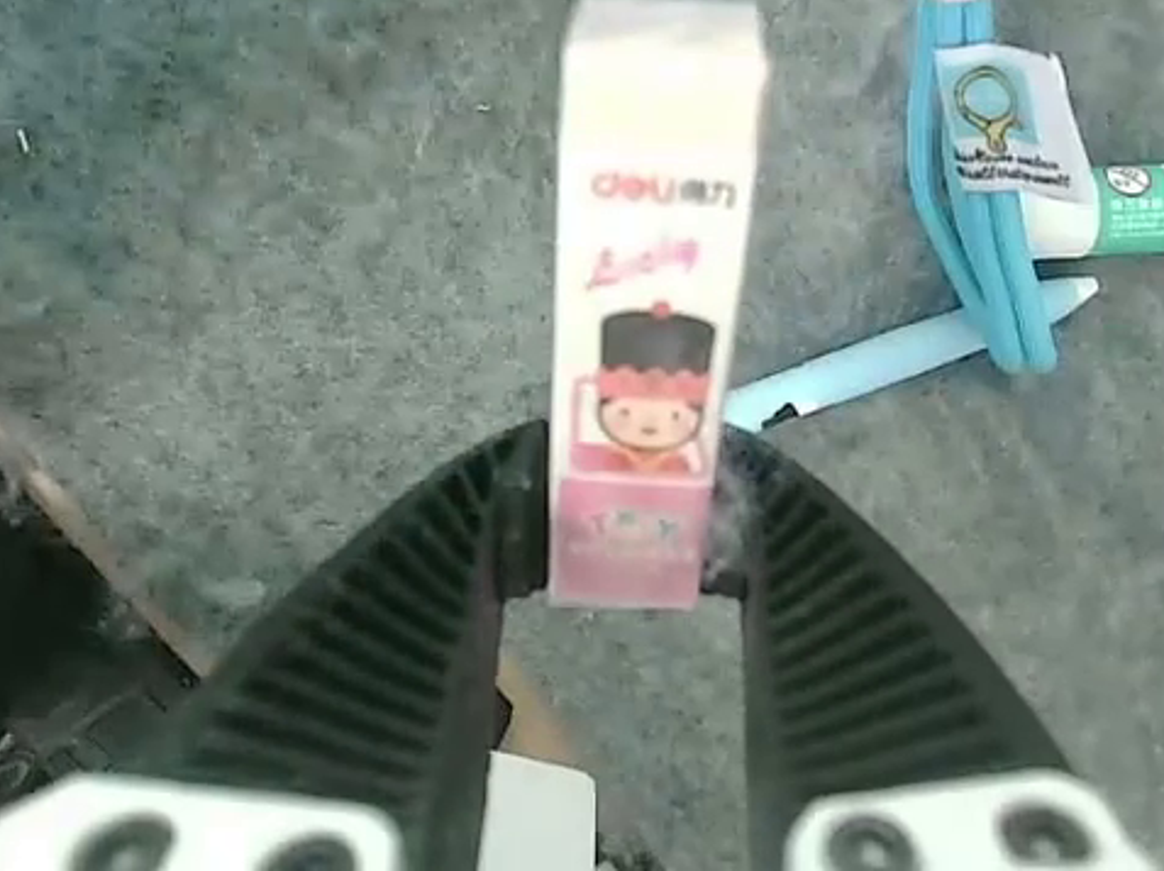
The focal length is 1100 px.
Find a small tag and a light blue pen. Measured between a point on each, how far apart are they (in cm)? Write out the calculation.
Small tag: pixel (1011, 128), depth ≈ 23.2 cm
Light blue pen: pixel (930, 345), depth ≈ 24.3 cm
Gap in the image plane ≈ 4.9 cm
Depth gap = 24.3 − 23.2 = 1.1 cm
Distance = √(gap in the image plane² + depth gap²) = √(4.9² + 1.1²) = 5.0 cm
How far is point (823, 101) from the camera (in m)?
0.240
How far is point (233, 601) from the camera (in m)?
0.249
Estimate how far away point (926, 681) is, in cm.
9.2
